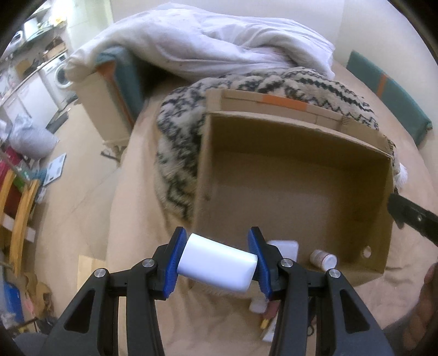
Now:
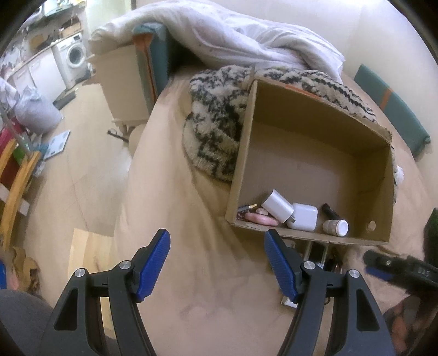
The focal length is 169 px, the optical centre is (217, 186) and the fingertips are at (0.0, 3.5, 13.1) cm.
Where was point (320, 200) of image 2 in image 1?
[306, 231]
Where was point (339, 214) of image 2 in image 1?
[328, 243]
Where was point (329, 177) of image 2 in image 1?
[316, 202]
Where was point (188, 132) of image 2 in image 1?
[157, 172]
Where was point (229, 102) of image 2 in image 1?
[198, 130]
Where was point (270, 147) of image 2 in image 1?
[245, 179]
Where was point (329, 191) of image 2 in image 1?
[317, 219]
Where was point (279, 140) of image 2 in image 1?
[256, 169]
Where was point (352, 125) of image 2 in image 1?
[340, 144]
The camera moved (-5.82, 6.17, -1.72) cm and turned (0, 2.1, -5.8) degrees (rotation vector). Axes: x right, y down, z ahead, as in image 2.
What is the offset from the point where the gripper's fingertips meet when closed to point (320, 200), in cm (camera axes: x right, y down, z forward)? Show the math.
Match in image 1: (306, 231)
Lens distortion: too large to triangulate
Depth by eye ≈ 26.2 cm
Right of the camera ≈ 18.7 cm
Down from the camera ≈ 2.6 cm
From the fingertips = (right, down, depth) − fingertips = (18.7, 2.6, 26.2) − (0.0, 3.5, 13.1) = (18.7, -0.9, 13.1) cm
Would closing now pinch that exact spot? no
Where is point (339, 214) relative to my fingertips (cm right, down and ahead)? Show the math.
Match in image 1: (328, 243)
Lens distortion: too large to triangulate
Depth by eye ≈ 25.8 cm
Right of the camera ≈ 23.3 cm
Down from the camera ≈ 5.3 cm
From the fingertips = (right, down, depth) − fingertips = (23.3, 5.3, 25.8) − (0.0, 3.5, 13.1) = (23.3, 1.8, 12.7) cm
Would closing now pinch that exact spot? no
